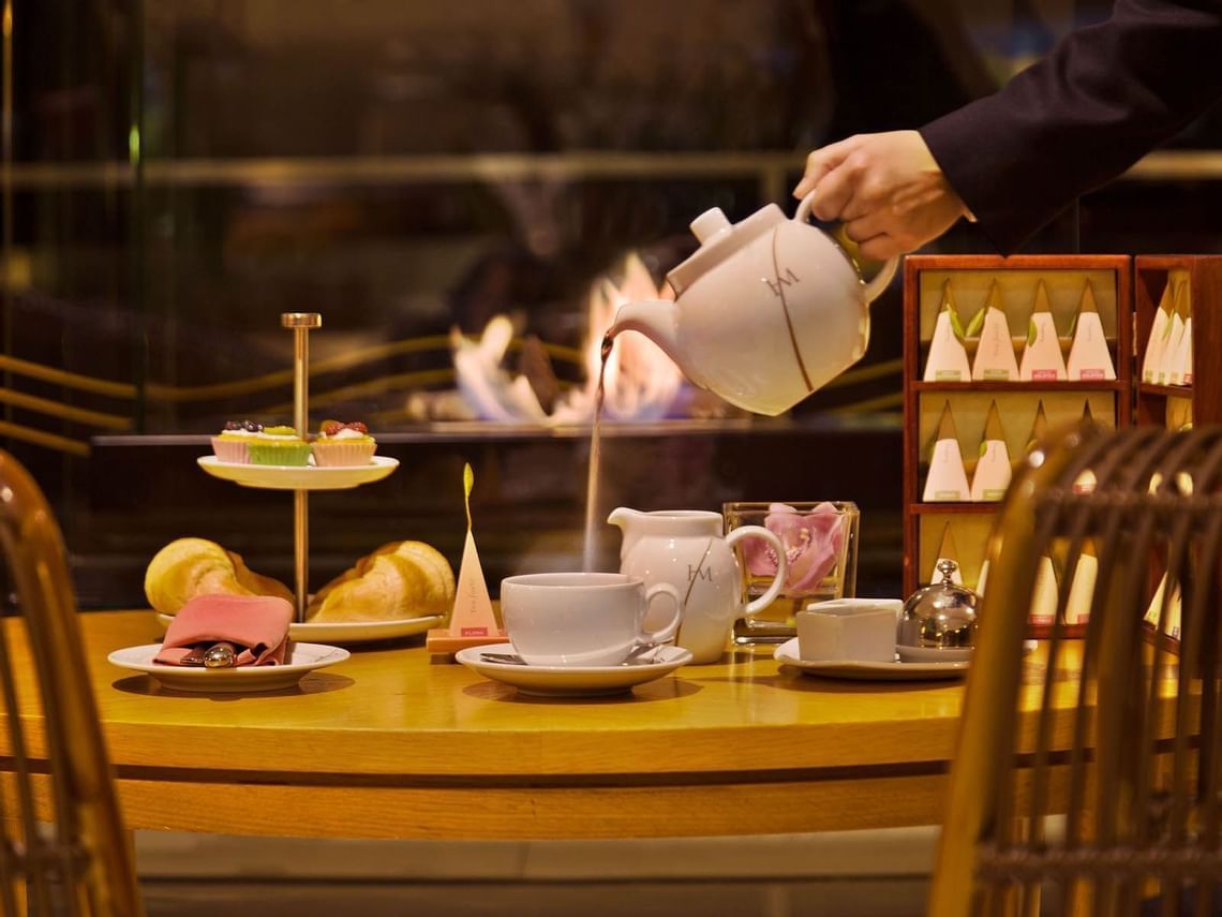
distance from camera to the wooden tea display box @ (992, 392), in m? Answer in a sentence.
The image puts the wooden tea display box @ (992, 392) at a depth of 1.92 meters.

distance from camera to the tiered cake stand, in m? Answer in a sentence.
The image puts the tiered cake stand at a depth of 1.85 meters.

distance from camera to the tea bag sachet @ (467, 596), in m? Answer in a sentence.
The image puts the tea bag sachet @ (467, 596) at a depth of 1.78 meters.

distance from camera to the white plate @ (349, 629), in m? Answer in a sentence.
The image puts the white plate @ (349, 629) at a depth of 1.81 meters.

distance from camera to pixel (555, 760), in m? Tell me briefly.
The image puts pixel (555, 760) at a depth of 1.49 meters.

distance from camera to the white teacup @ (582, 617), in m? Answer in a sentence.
The image puts the white teacup @ (582, 617) at a depth of 1.59 meters.

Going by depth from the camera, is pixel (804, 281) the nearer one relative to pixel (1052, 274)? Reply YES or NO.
YES

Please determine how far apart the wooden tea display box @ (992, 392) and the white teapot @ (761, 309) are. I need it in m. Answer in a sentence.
The estimated distance from the white teapot @ (761, 309) to the wooden tea display box @ (992, 392) is 0.31 meters.

